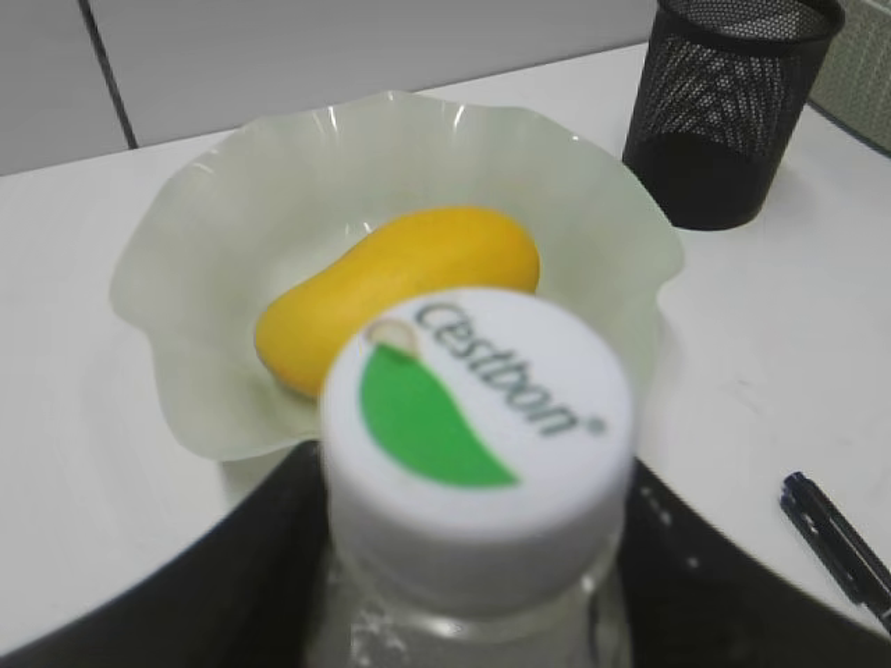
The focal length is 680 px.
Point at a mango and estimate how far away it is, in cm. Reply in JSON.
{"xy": [453, 247], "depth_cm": 26.2}
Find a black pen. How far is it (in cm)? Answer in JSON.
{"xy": [855, 567], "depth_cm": 22.4}
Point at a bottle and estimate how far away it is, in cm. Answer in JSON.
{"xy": [478, 416], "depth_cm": 7.5}
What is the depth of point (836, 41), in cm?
41.0
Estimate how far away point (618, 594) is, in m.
0.10
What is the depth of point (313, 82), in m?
0.42
